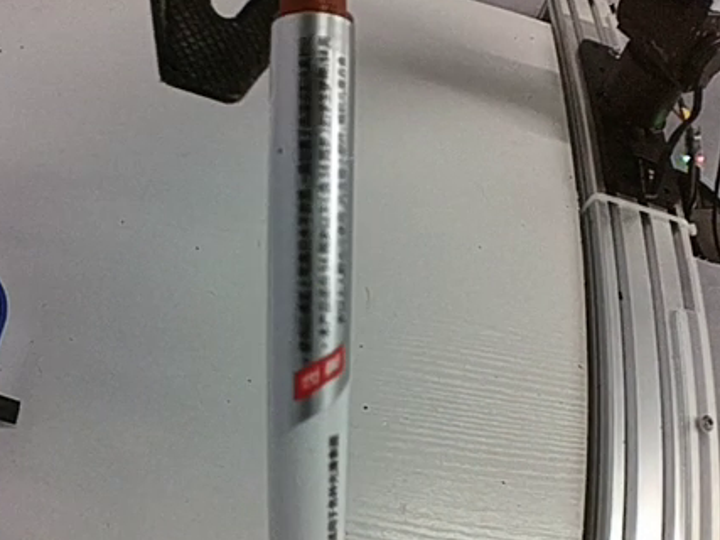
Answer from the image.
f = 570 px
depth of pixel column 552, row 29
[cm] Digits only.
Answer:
56
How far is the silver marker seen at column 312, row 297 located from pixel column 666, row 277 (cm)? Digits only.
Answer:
40
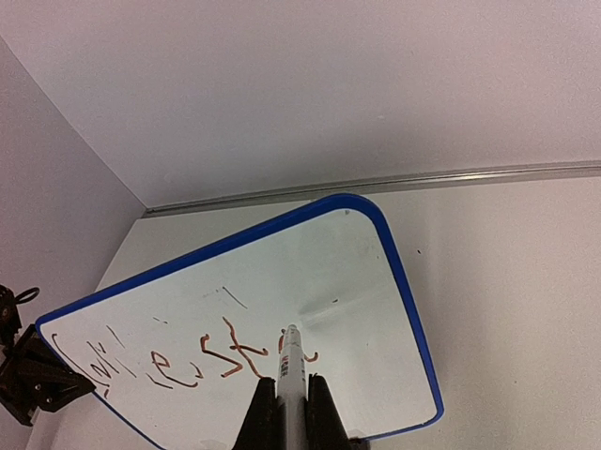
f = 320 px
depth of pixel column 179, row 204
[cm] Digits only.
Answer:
70
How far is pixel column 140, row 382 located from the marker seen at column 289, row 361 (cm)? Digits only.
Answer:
18
